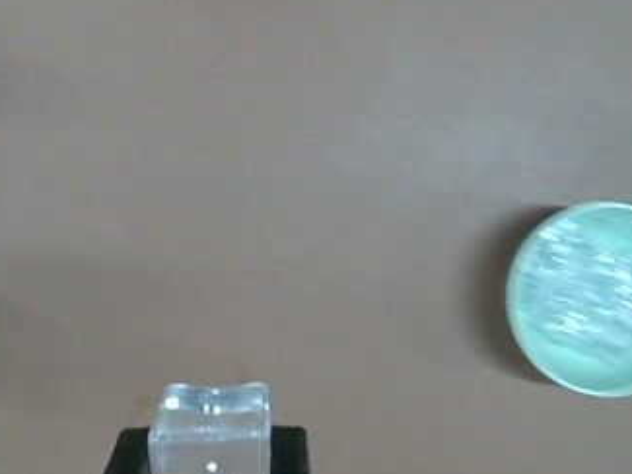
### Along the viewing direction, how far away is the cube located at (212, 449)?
Looks like 14.6 cm.

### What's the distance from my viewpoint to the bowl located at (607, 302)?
Its depth is about 57.0 cm.

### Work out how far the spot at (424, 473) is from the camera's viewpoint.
About 59.3 cm.

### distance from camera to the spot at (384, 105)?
57.2 cm, roughly.

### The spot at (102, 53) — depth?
Around 55.5 cm.

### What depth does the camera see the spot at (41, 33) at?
About 55.1 cm from the camera.

